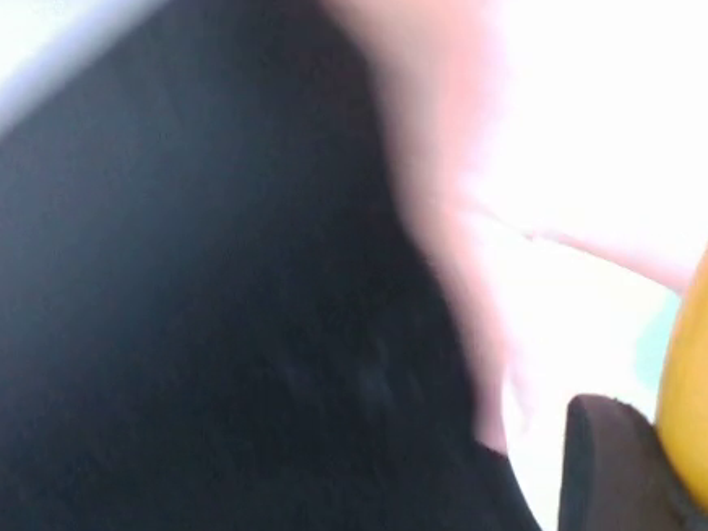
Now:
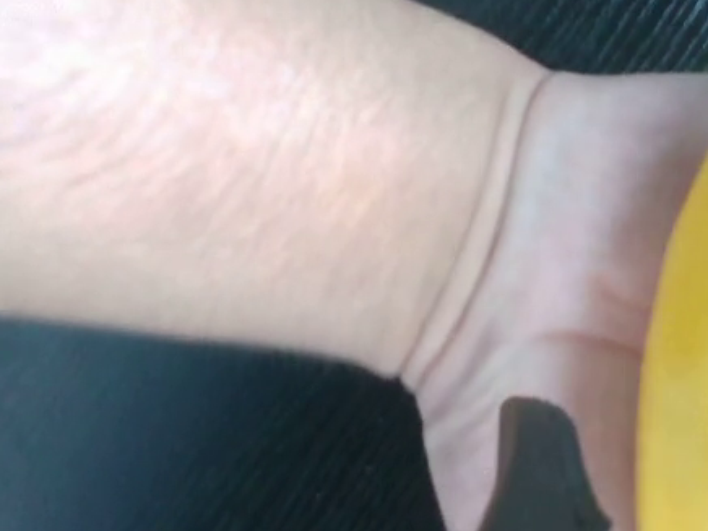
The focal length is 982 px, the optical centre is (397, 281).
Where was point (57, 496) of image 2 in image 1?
[185, 172]
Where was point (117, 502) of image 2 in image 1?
[235, 192]
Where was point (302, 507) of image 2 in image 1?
[392, 244]
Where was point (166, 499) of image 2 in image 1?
[278, 202]
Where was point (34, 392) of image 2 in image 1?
[196, 79]
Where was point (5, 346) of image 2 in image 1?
[184, 34]
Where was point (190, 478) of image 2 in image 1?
[305, 191]
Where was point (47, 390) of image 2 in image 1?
[207, 82]
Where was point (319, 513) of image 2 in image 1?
[404, 253]
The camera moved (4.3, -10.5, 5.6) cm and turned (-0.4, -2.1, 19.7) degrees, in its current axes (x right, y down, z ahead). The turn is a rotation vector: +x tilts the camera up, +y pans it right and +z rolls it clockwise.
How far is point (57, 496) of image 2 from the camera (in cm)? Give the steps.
Same point in image 1: (185, 172)
Lens distortion: small
Corrected for the turn = (185, 172) rotated by (0.4, 2.1, -19.7) degrees = (196, 237)
Shift in y = 237 - 496 = -259 px
Pixels from centre = 237 - 281 = -44 px
Depth = (focal length * move down - pixels from centre * move ahead) / shift = (982 * (-10.5) - (-44) * 5.6) / (-259) = (-10311 - (-246.4)) / (-259) = -10064.6 / (-259) = 38.9 cm
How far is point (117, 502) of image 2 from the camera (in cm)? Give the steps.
Same point in image 1: (235, 192)
Lens distortion: small
Corrected for the turn = (235, 192) rotated by (0.4, 2.1, -19.7) degrees = (249, 239)
Shift in y = 239 - 502 = -263 px
Pixels from centre = 239 - 281 = -42 px
Depth = (focal length * move down - pixels from centre * move ahead) / shift = (982 * (-10.5) - (-42) * 5.6) / (-263) = (-10311 - (-235.2)) / (-263) = -10075.8 / (-263) = 38.3 cm
